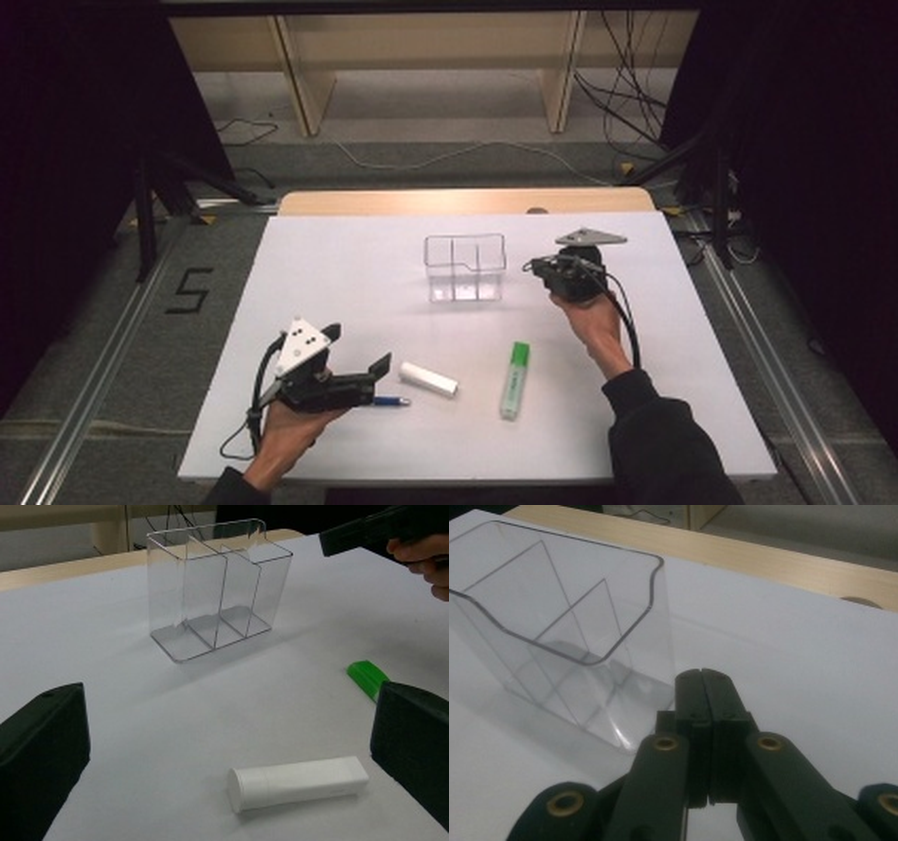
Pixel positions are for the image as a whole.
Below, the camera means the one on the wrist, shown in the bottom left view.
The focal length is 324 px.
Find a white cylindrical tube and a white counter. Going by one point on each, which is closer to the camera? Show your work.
White cylindrical tube: pixel (297, 782), depth ≈ 20.0 cm
White counter: pixel (39, 644), depth ≈ 31.1 cm
Comparison: 20.0 < 31.1
Closer to the camera: white cylindrical tube
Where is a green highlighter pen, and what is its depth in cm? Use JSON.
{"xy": [366, 678], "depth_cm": 29.5}
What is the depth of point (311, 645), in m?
0.347
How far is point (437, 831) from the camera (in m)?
0.206
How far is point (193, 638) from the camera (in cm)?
29.3
